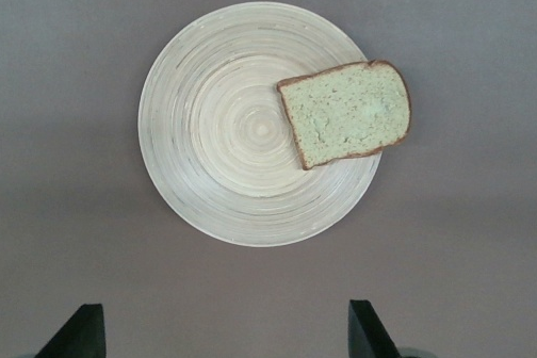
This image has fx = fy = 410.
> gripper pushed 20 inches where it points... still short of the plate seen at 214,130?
nope
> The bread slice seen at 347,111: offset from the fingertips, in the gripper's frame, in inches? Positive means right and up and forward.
+4.7, +3.3, +13.0
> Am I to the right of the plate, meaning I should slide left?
yep
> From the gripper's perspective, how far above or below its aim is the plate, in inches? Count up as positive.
+2.3
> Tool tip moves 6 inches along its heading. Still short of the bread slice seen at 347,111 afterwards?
yep
